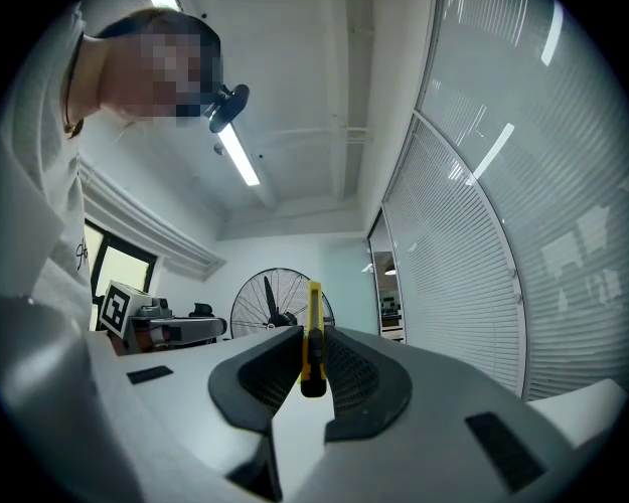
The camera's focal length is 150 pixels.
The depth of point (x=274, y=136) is 75.3 inches.
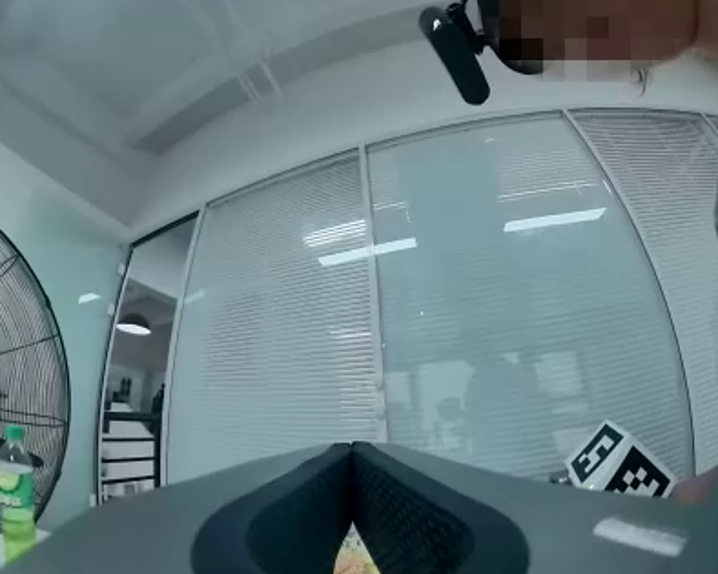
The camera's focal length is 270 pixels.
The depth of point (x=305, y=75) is 79.1 inches.
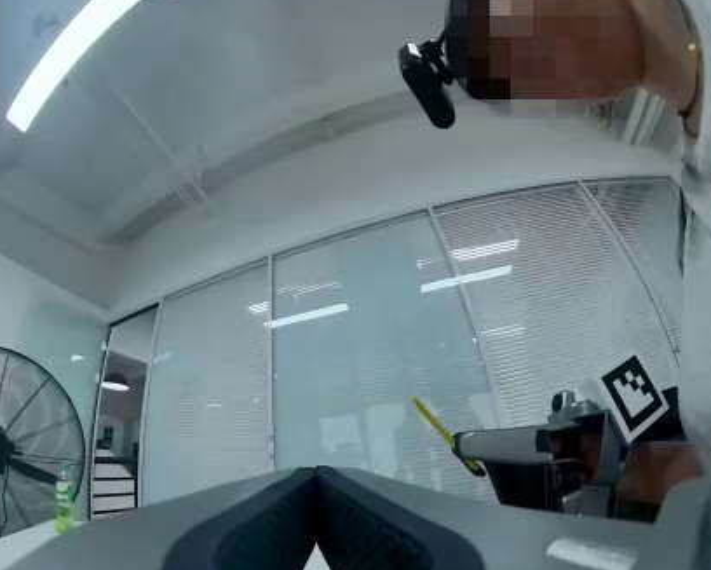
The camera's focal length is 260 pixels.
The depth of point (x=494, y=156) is 73.5 inches.
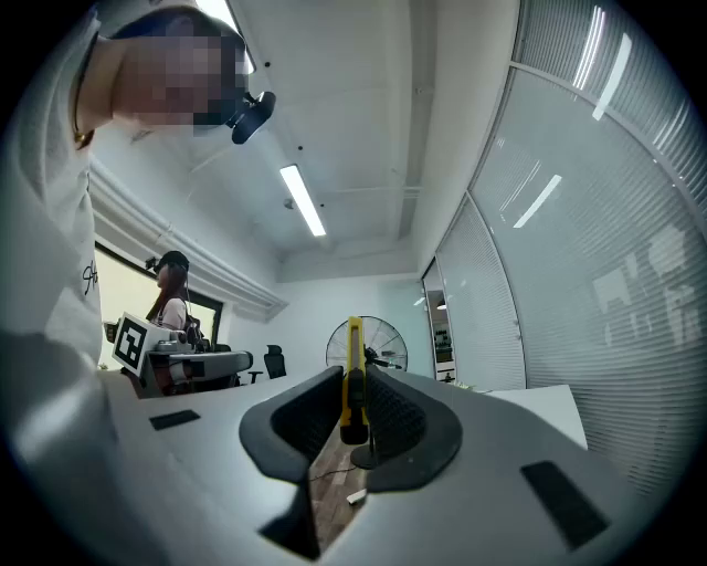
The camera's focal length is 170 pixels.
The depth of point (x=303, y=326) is 122.7 inches.
